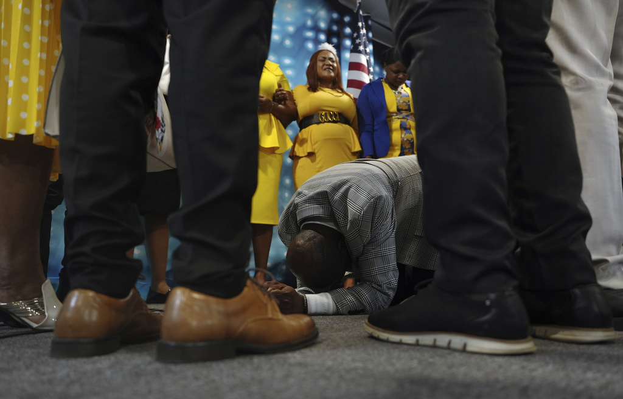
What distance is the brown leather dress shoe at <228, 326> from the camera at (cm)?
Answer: 102.5 cm
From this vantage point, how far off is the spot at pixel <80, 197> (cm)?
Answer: 111.1 cm
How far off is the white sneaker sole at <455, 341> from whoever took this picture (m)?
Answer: 1.068 m
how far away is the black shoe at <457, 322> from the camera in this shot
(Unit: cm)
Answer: 106.4 cm
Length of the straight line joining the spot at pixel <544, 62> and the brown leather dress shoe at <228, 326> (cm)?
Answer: 80.6 cm
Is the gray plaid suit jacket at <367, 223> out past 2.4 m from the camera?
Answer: nope
